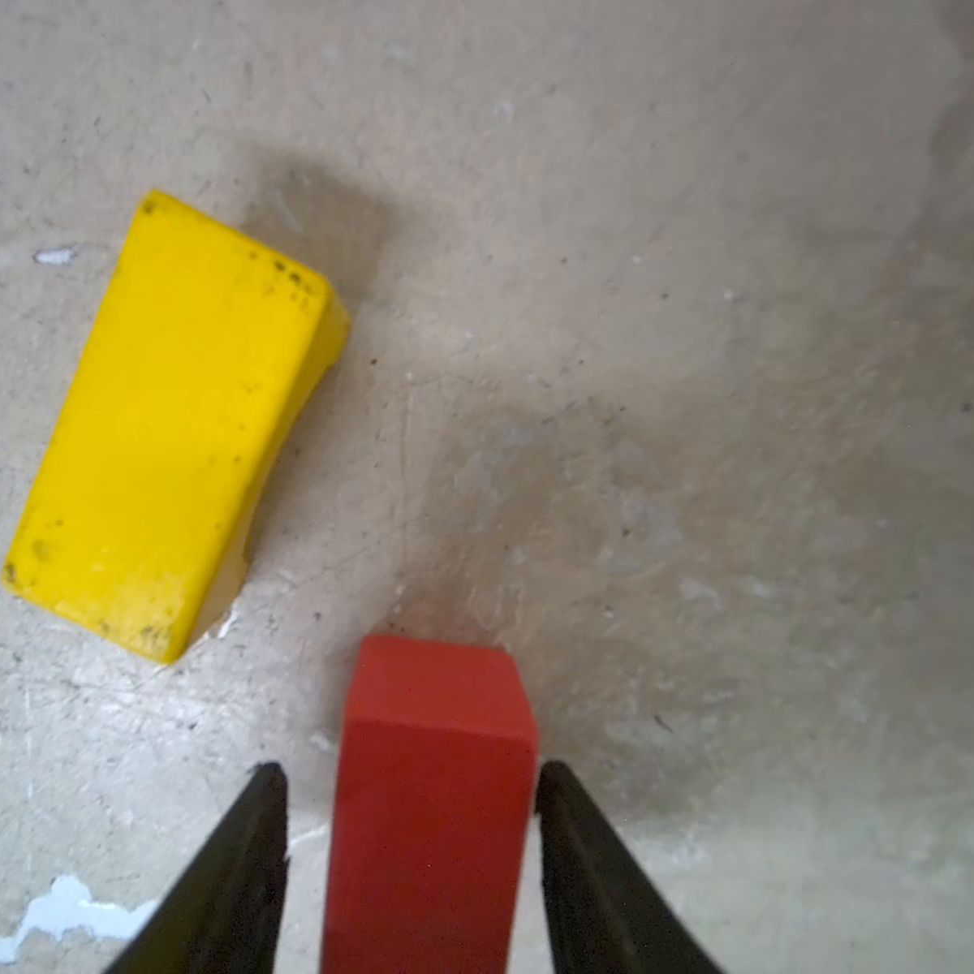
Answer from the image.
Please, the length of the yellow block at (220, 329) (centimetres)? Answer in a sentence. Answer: Tip to tip, the yellow block at (220, 329) measures about 5.7 centimetres.
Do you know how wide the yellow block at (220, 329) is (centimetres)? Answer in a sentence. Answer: The breadth of the yellow block at (220, 329) is about 3.0 centimetres.
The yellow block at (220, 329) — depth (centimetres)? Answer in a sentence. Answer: The camera's distance to the yellow block at (220, 329) comes out to 7.6 centimetres.
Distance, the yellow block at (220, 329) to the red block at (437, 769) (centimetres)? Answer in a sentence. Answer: Measured point to point, the yellow block at (220, 329) and the red block at (437, 769) are 6.7 centimetres apart.
